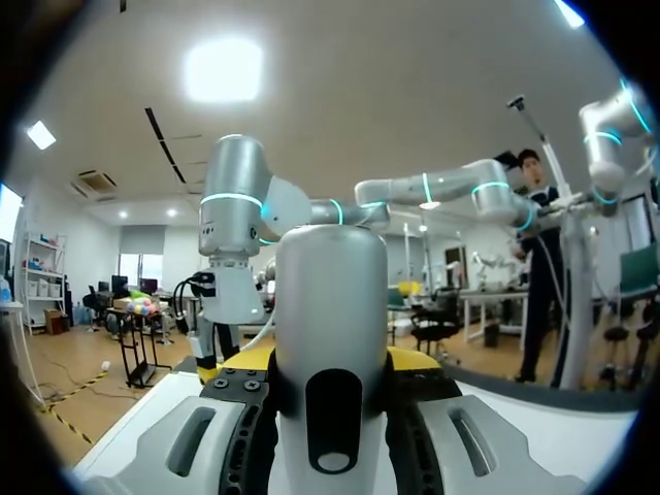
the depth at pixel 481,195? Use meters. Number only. 0.50
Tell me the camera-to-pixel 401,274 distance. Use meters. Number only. 5.04
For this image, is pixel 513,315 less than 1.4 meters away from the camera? no
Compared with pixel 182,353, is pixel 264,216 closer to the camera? yes
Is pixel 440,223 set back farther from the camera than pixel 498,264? yes
